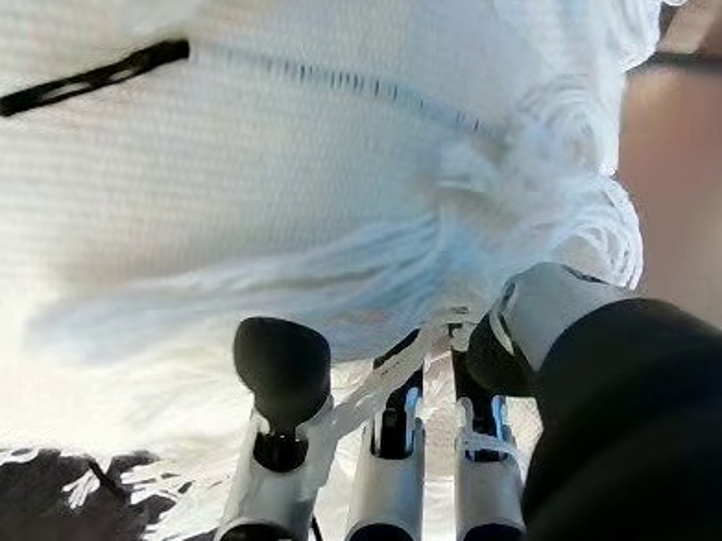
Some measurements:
Tell me how far into the scene the point at x=331, y=283 sits, measured from the camera.
Answer:
Approx. 145 millimeters.
Given 60 millimeters, is the point at x=373, y=322 nearer the camera than that?
Answer:
No.
Let me know the depth of the point at x=540, y=163.
Answer:
Approx. 144 millimeters.
Please report the distance between the lens and the point at x=407, y=200.
Answer:
Approx. 144 millimeters.
What's the spatial distance between the point at x=540, y=163 and the point at x=442, y=165?
Answer:
Approx. 26 millimeters.
Give me the range from the camera to the point at x=442, y=165.
Answer:
Approx. 143 millimeters.
